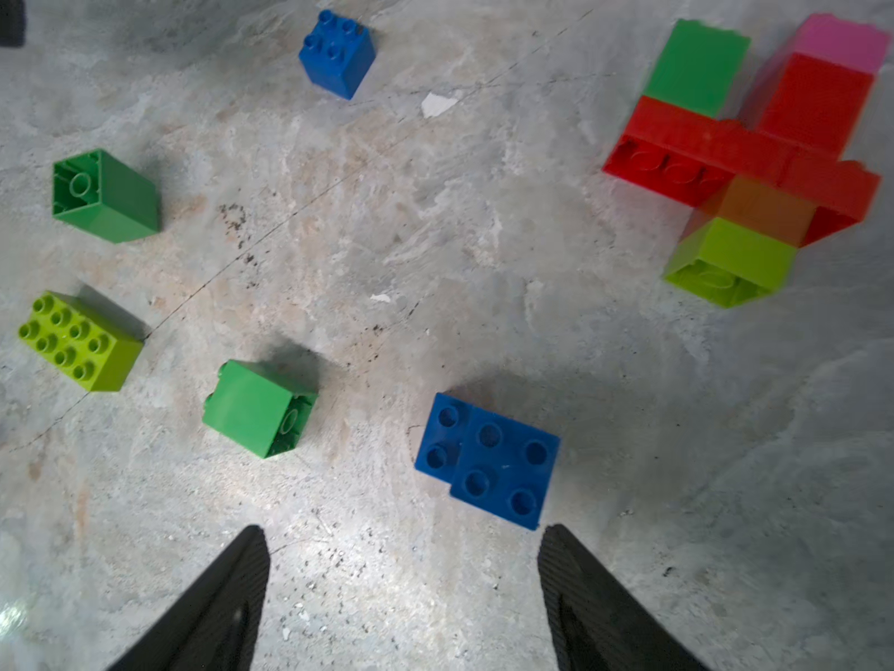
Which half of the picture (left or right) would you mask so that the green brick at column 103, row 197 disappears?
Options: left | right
left
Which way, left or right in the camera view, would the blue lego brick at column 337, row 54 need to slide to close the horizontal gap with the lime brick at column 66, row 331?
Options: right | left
left
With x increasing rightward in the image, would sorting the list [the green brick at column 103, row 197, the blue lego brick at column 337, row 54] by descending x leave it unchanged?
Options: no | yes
no
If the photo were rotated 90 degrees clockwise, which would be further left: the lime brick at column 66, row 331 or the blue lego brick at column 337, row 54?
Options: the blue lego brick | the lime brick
the lime brick
